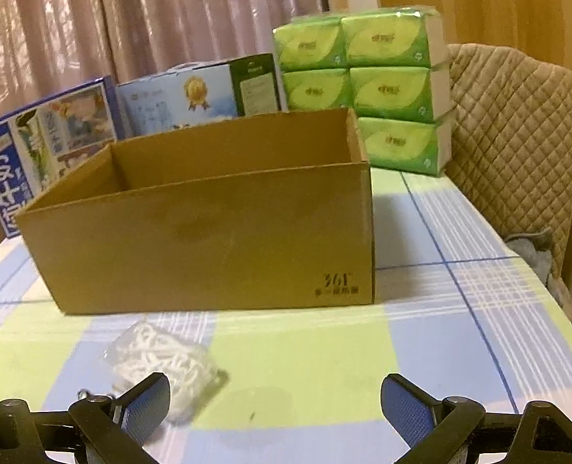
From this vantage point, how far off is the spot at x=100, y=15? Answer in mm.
1284 mm

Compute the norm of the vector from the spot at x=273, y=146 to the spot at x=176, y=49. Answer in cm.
122.5 cm

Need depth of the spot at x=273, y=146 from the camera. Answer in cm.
47.3 cm

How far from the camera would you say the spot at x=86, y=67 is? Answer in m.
1.414 m

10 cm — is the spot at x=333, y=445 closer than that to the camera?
no

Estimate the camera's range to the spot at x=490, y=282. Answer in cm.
32.5 cm

